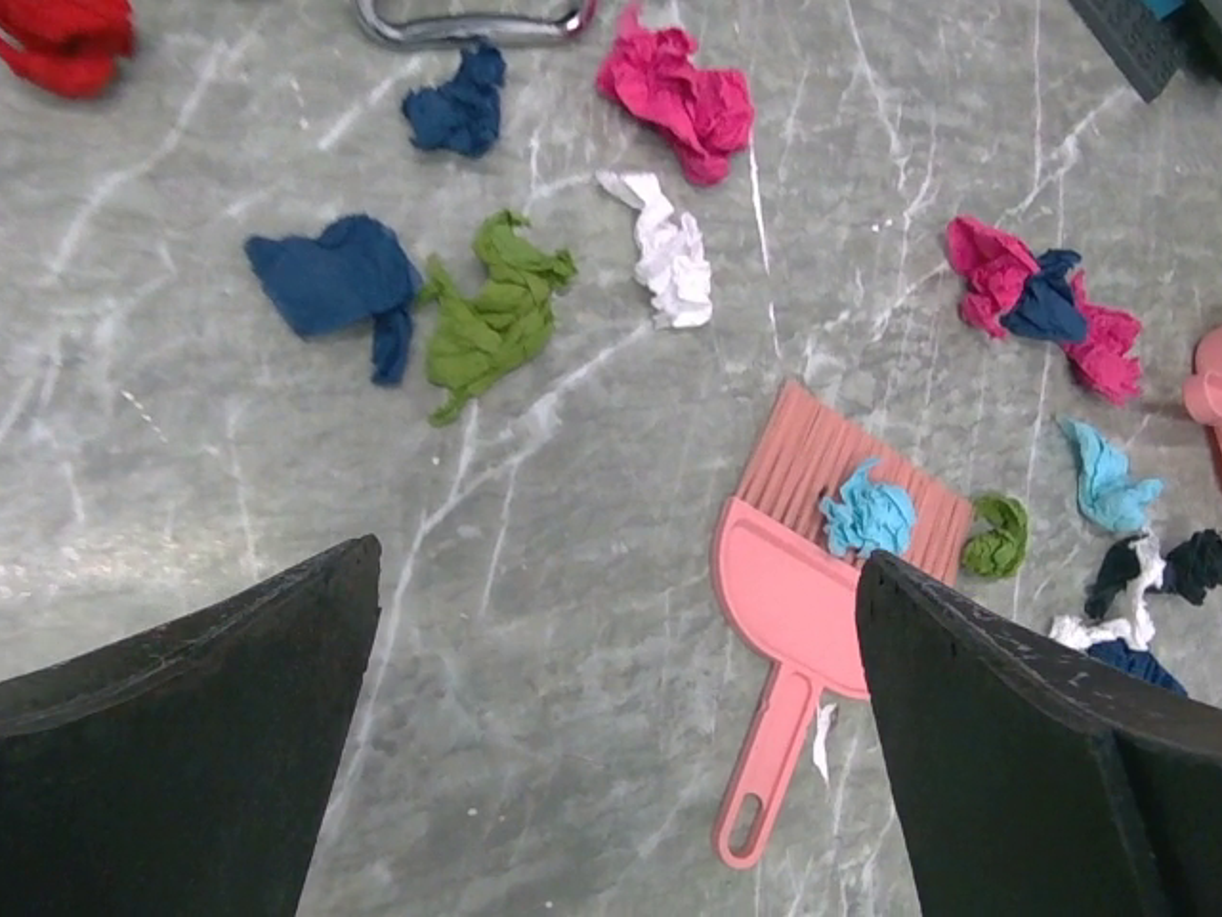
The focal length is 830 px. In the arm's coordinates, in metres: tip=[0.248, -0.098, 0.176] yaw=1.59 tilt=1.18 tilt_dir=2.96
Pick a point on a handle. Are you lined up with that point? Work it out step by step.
Handle: at (783, 717)
Going straight down, the gripper lands at: (436, 613)
Offset right in the picture ≈ 0.144 m
Offset up in the picture ≈ -0.038 m
Picture right, in the arm's axes = (cos(yaw), sin(yaw)) = (cos(1.59), sin(1.59)) = (-0.019, 1.000)
Picture up, in the arm's axes = (-sin(yaw), cos(yaw)) = (-1.000, -0.019)
Move = offset right × picture right + offset up × picture up = 0.144 × (-0.019, 1.000) + (-0.038) × (-1.000, -0.019) = (0.035, 0.145) m
New position = tip + move = (0.248, -0.098) + (0.035, 0.145) = (0.283, 0.047) m
Distance to move = √(0.035² + 0.145²) = 0.149 m
Lined up (within 0.02 m)? 0.149 ≥ 0.02, so no
